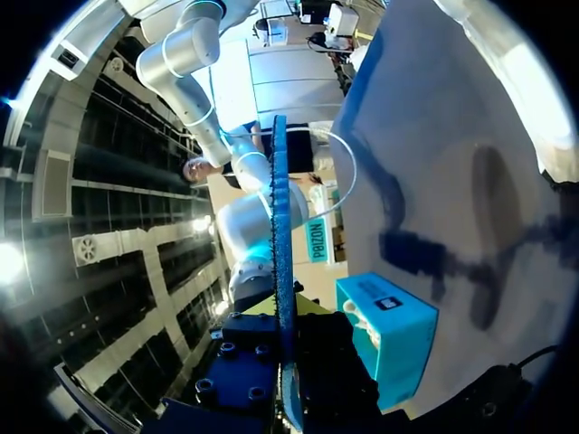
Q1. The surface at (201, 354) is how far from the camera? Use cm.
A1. From the viewpoint of this photo, the surface at (201, 354) is 522.3 cm away.

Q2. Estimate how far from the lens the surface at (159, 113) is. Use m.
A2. Seen from the camera, the surface at (159, 113) lies at a depth of 4.435 m.

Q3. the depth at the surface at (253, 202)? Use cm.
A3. The distance between the lens and the surface at (253, 202) is 35.7 cm.

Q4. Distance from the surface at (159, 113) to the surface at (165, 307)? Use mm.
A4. distance from the surface at (165, 307) to the surface at (159, 113) is roughly 6101 mm

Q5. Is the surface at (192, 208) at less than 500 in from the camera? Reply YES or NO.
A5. YES

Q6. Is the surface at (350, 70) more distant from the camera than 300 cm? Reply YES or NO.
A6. NO

